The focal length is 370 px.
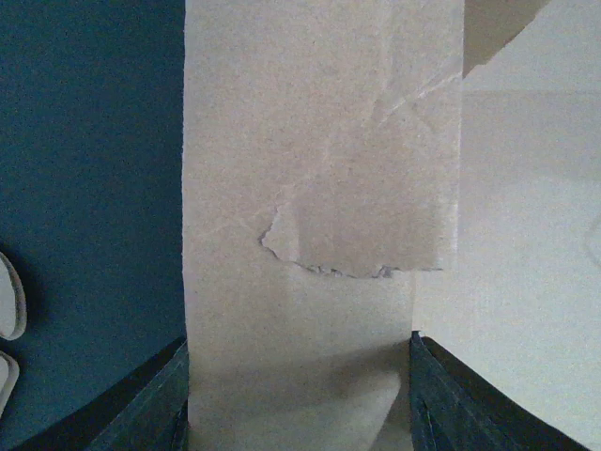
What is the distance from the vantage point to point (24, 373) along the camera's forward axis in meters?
0.262

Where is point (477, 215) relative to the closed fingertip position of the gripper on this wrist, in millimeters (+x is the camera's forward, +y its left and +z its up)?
(164, -124, 42)

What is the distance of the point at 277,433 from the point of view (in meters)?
0.084

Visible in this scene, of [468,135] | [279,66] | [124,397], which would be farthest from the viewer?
[468,135]

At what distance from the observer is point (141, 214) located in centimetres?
26.1

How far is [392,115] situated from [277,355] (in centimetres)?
6.0

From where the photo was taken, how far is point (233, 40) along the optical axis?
82mm

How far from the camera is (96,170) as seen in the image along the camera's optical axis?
10.27 inches

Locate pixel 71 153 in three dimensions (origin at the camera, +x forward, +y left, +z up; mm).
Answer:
(261, 164, 53)

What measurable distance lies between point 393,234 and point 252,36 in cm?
5.4

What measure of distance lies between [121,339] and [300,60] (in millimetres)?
249

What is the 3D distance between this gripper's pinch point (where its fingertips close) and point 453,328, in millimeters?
201

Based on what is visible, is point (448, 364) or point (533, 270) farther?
point (533, 270)

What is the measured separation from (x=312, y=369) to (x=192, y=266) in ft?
0.119

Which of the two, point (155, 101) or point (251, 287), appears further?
point (155, 101)

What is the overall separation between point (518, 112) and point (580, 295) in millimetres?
138

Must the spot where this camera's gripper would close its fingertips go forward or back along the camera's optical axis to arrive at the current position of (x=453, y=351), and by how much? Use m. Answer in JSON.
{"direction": "forward", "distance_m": 0.166}

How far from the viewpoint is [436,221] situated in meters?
0.082

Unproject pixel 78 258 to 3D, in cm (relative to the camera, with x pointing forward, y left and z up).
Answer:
(26.1, 15.9, -2.2)

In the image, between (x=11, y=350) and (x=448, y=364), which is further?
(x=11, y=350)

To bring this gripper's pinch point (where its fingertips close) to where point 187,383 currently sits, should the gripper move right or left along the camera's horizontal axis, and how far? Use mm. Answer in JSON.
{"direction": "left", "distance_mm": 26}

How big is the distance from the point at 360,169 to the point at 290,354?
1.75 inches

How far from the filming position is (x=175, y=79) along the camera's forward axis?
0.260 metres

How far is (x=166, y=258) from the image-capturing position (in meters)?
0.261

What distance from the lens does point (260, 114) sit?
8.2 centimetres

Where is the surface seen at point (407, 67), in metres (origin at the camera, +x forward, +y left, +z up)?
(0.081, -0.023, 0.035)

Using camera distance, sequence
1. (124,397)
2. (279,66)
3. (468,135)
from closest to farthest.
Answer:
(124,397)
(279,66)
(468,135)
